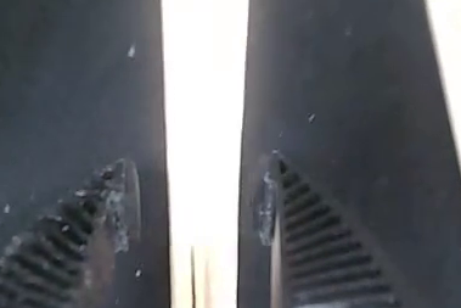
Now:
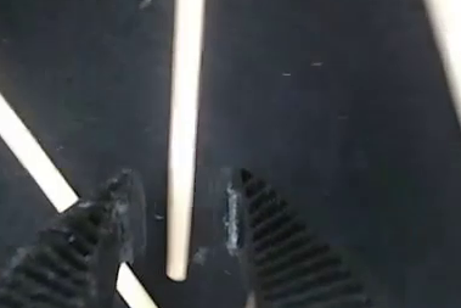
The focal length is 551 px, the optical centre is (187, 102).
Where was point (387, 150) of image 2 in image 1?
[386, 207]
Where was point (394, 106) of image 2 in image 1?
[394, 163]
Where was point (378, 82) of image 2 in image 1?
[377, 138]
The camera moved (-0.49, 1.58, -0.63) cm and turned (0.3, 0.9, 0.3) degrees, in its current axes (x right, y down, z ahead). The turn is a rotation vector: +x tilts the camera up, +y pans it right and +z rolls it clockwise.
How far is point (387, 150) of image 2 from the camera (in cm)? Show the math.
In image 1: (386, 207)
Lens distortion: small
Corrected for the turn = (386, 207) rotated by (-0.3, -0.9, -0.3) degrees = (377, 208)
Disparity in y = 208 - 150 = 58 px
Pixels from centre = 208 - 102 = 106 px
Depth = (focal length * move down - pixels from centre * move ahead) / disparity = (551 * 1.58 - 106 * (-0.63)) / 58 = (870.58 - (-66.78)) / 58 = 937.36 / 58 = 16.2 cm
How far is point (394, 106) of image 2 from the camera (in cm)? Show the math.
In image 1: (394, 163)
Lens distortion: small
Corrected for the turn = (394, 163) rotated by (-0.3, -0.9, -0.3) degrees = (385, 165)
Disparity in y = 165 - 106 = 59 px
Pixels from centre = 165 - 102 = 63 px
Depth = (focal length * move down - pixels from centre * move ahead) / disparity = (551 * 1.58 - 63 * (-0.63)) / 59 = (870.58 - (-39.69)) / 59 = 910.27 / 59 = 15.4 cm
